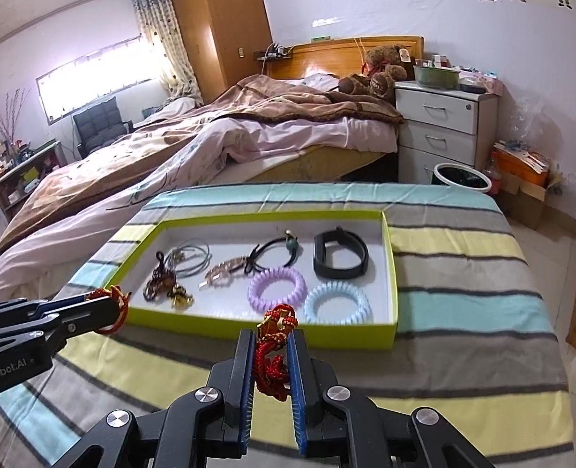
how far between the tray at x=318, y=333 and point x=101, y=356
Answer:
It comes to 8.2 inches.
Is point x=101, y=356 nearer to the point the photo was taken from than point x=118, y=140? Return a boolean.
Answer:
True
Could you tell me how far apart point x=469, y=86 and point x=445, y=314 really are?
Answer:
Around 45.2 inches.
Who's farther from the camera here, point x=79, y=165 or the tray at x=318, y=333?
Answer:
Farther: point x=79, y=165
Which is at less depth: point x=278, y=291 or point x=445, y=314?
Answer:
Pretty sure it's point x=445, y=314.
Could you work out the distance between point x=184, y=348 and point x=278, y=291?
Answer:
~3.9 inches
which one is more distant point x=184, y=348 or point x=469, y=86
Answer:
Probably point x=469, y=86.
